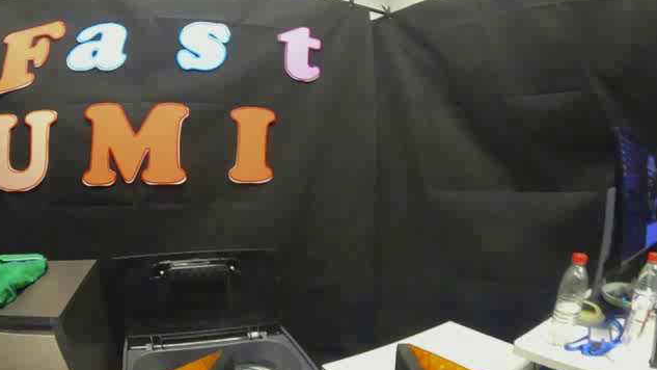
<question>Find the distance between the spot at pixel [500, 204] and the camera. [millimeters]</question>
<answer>1207 mm.</answer>
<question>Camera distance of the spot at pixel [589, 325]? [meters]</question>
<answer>0.627 m.</answer>
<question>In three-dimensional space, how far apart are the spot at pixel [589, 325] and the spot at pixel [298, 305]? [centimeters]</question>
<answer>107.6 cm.</answer>
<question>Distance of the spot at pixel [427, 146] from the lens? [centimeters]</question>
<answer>145.0 cm.</answer>
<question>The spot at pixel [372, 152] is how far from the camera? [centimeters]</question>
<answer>152.0 cm.</answer>
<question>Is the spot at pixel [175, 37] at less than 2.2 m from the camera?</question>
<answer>Yep.</answer>
